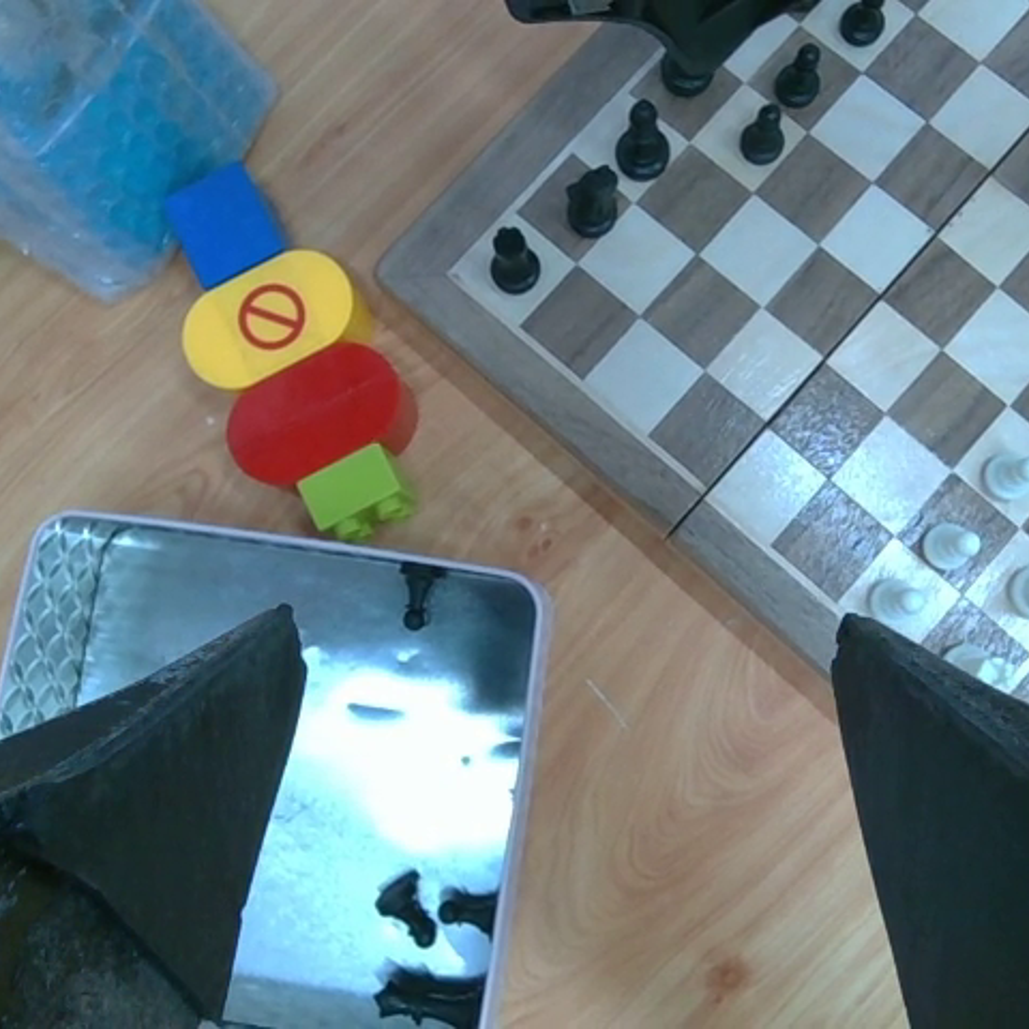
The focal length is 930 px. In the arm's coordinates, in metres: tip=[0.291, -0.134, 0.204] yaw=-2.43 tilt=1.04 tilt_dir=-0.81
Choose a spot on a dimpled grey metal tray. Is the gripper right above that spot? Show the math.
Dimpled grey metal tray: pixel (404, 787)
Going straight down, the gripper lands at: (607, 648)
Gap right in the picture ~ -0.073 m
Gap up in the picture ~ -0.051 m
Picture right, in the arm's axes = (cos(yaw), sin(yaw)) = (cos(-2.43), sin(-2.43)) = (-0.757, -0.653)
Picture up, in the arm's axes = (-sin(yaw), cos(yaw)) = (0.653, -0.757)
Move = gap right * picture right + gap up * picture up = -0.073 * (-0.757, -0.653) + (-0.051) * (0.653, -0.757) = (0.022, 0.086) m
Goal = tip + move = (0.291, -0.134) + (0.022, 0.086) = (0.313, -0.048) m
Length of the move = sqrt(0.022**2 + 0.086**2) = 0.089 m
Lined up (within 0.02 m)? 0.089 >= 0.02, so no
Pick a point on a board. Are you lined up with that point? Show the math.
Board: pixel (815, 337)
Going straight down, the gripper lands at: (607, 648)
Gap right in the picture ~ 0.073 m
Gap up in the picture ~ 0.109 m
Picture right, in the arm's axes = (cos(yaw), sin(yaw)) = (cos(-2.43), sin(-2.43)) = (-0.757, -0.653)
Picture up, in the arm's axes = (-sin(yaw), cos(yaw)) = (0.653, -0.757)
Move = gap right * picture right + gap up * picture up = 0.073 * (-0.757, -0.653) + 0.109 * (0.653, -0.757) = (0.016, -0.130) m
Goal = tip + move = (0.291, -0.134) + (0.016, -0.130) = (0.307, -0.264) m
Length of the move = sqrt(0.016**2 + (-0.130)**2) = 0.131 m
Lined up (within 0.02 m)? 0.131 >= 0.02, so no
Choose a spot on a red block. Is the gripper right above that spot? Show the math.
Red block: pixel (329, 408)
Going straight down, the gripper lands at: (607, 648)
Gap right in the picture ~ -0.096 m
Gap up in the picture ~ 0.082 m
Picture right, in the arm's axes = (cos(yaw), sin(yaw)) = (cos(-2.43), sin(-2.43)) = (-0.757, -0.653)
Picture up, in the arm's axes = (-sin(yaw), cos(yaw)) = (0.653, -0.757)
Move = gap right * picture right + gap up * picture up = -0.096 * (-0.757, -0.653) + 0.082 * (0.653, -0.757) = (0.126, 0.001) m
Goal = tip + move = (0.291, -0.134) + (0.126, 0.001) = (0.417, -0.133) m
Length of the move = sqrt(0.126**2 + 0.001**2) = 0.126 m
Lined up (within 0.02 m)? 0.126 >= 0.02, so no
